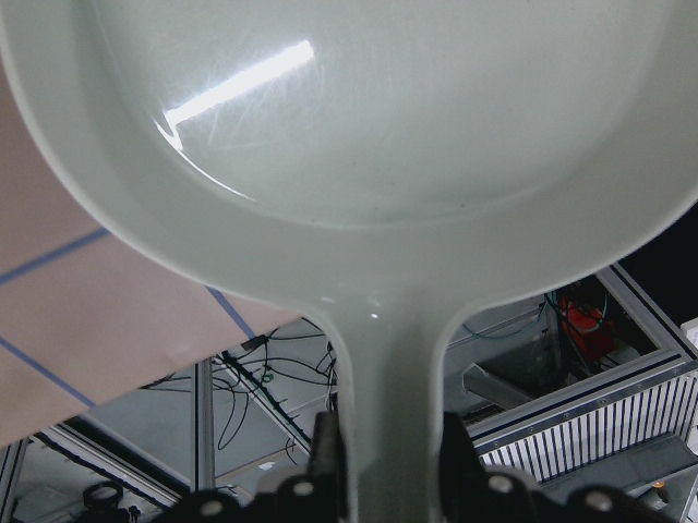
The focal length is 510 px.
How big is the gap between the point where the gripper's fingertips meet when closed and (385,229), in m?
0.083

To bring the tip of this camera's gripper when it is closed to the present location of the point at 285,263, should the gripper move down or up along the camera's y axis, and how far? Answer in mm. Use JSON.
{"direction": "up", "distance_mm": 57}

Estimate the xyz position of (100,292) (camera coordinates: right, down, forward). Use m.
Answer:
(-0.280, 0.035, 0.566)

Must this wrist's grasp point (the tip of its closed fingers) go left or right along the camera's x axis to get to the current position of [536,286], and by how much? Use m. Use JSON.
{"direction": "right", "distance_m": 0.044}

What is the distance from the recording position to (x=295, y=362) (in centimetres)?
180.8

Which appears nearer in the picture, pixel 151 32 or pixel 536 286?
pixel 536 286

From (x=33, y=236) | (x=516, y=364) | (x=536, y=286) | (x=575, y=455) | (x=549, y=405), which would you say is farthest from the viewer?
(x=516, y=364)

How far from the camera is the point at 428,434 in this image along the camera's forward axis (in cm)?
13.9

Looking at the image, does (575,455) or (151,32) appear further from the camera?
(575,455)

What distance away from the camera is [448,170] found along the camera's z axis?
0.668 ft

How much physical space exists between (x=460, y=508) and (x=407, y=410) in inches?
1.39

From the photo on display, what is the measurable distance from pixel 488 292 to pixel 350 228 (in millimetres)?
66

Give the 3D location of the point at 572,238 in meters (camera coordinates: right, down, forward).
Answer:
(0.072, -0.008, 0.165)

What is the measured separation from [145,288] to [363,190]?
1.462ft

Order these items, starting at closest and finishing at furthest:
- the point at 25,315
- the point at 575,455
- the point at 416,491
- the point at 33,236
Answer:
the point at 416,491
the point at 33,236
the point at 25,315
the point at 575,455

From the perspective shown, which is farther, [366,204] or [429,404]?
[366,204]

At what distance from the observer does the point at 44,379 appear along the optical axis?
0.633m

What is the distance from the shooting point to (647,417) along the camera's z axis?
111.4 centimetres

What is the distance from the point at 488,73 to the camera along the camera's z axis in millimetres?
196

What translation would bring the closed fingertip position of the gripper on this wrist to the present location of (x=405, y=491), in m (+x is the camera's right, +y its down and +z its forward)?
(0.002, 0.003, -0.026)

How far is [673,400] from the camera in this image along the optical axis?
3.575 feet

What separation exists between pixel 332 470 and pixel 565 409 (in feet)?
3.475

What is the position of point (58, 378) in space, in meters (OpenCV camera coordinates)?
(-0.369, 0.148, 0.637)

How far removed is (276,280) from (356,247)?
40 mm

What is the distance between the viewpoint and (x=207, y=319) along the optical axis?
63.1 cm

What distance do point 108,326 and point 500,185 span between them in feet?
1.770

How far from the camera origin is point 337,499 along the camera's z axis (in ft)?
0.400
